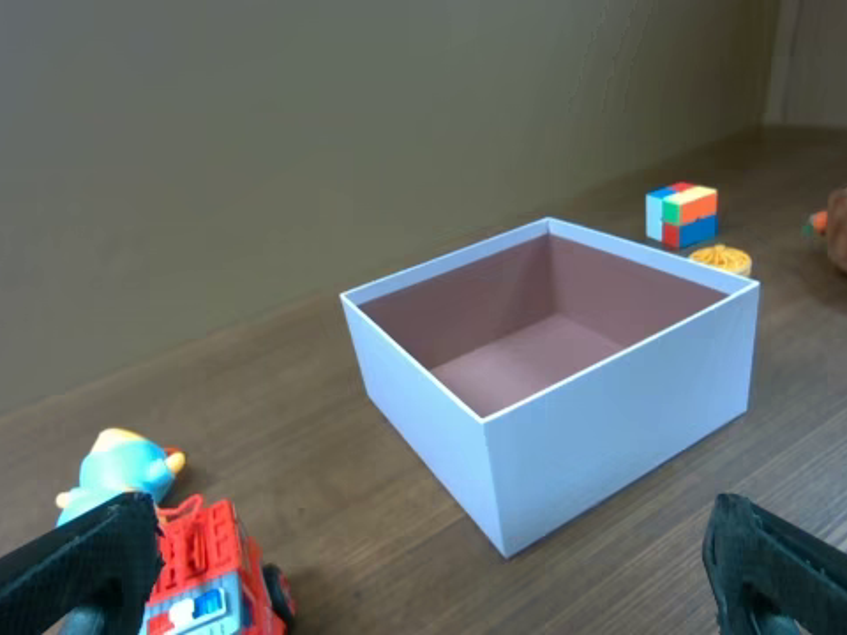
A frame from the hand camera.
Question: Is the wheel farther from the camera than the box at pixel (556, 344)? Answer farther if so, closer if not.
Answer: closer

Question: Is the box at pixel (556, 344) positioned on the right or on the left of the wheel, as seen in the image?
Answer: right

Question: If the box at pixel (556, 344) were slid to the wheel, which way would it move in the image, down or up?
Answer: down

